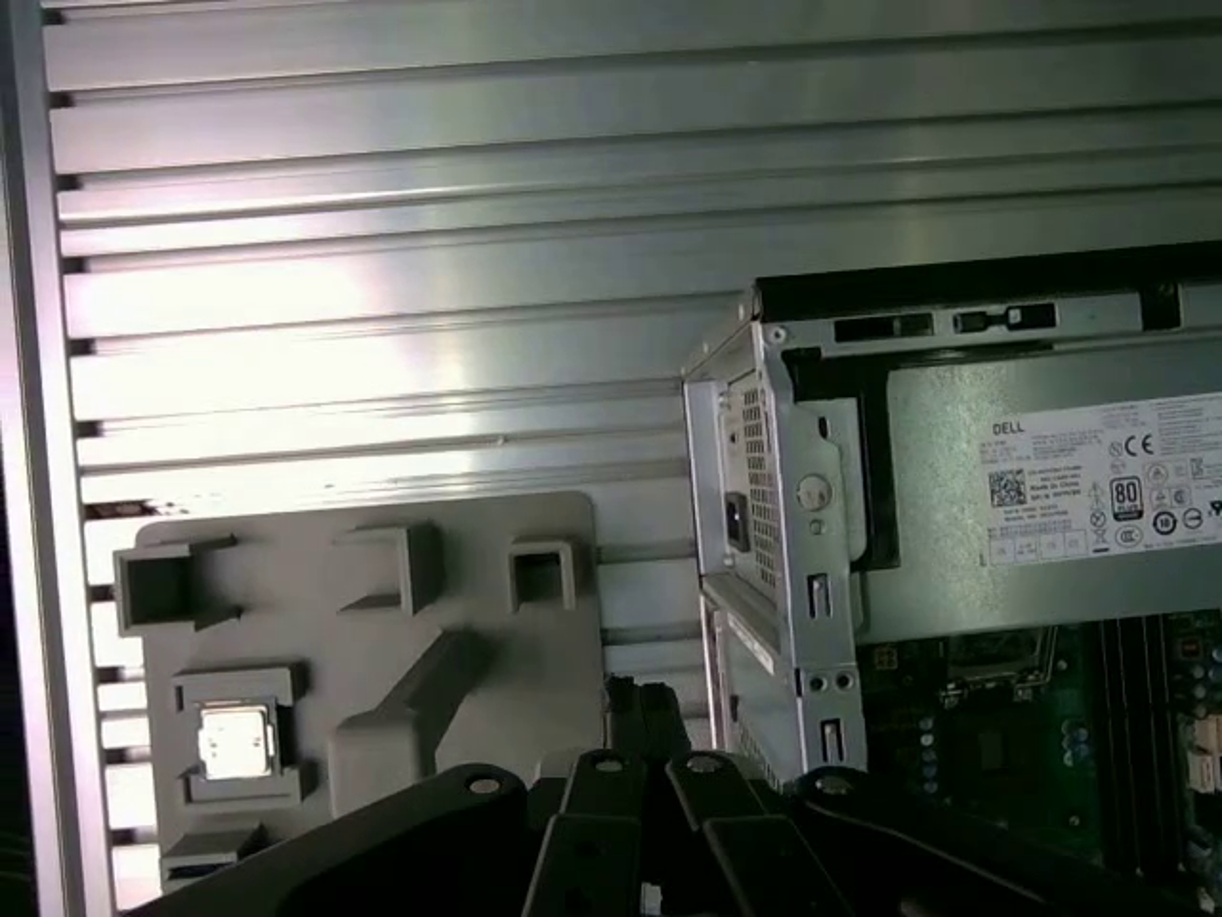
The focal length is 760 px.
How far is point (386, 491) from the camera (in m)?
0.366
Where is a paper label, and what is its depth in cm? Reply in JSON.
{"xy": [1098, 486], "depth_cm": 21.1}
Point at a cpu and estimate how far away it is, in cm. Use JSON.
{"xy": [233, 742], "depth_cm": 34.6}
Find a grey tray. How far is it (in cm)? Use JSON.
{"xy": [361, 554], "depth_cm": 35.9}
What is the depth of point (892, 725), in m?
0.350
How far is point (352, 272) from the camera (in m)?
0.364
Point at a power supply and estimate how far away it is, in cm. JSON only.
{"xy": [934, 526], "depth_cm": 21.0}
